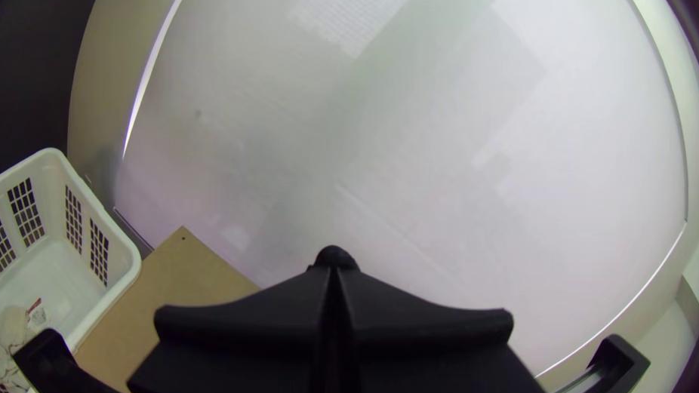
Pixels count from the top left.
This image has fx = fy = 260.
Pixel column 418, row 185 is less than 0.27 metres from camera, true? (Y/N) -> N.
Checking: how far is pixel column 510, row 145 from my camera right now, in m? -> I'd estimate 0.445 metres.
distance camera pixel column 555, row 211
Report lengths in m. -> Its depth is about 0.478 metres.
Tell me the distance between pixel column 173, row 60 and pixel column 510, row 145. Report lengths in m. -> I get 0.779 metres.
